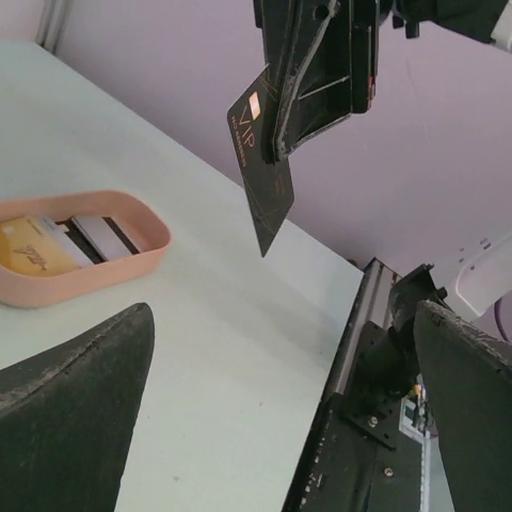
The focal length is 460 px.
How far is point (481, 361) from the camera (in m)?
0.10
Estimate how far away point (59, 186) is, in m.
0.54
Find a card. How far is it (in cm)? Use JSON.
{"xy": [265, 173], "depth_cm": 23.4}
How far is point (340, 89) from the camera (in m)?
0.28
